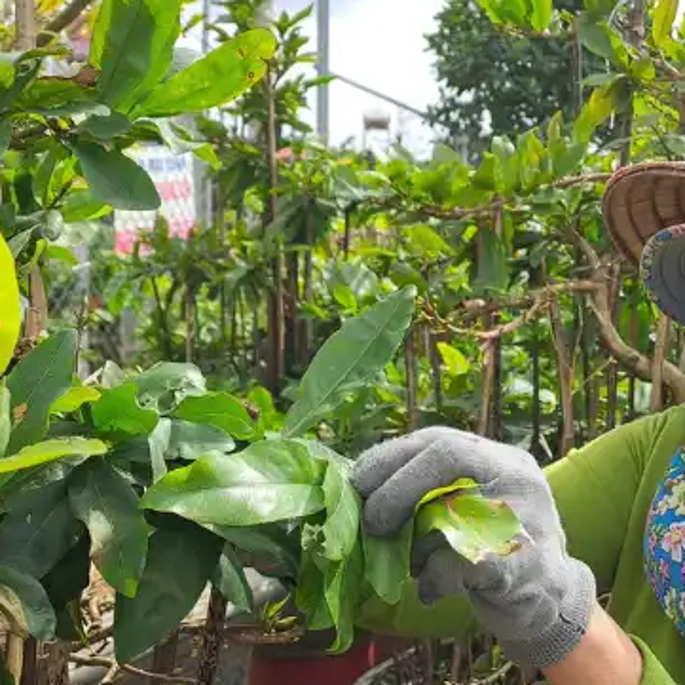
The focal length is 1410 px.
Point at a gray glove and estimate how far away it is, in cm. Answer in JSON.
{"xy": [496, 585], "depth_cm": 83.9}
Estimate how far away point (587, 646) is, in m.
0.902
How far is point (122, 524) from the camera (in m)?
0.656
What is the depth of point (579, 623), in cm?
88.6
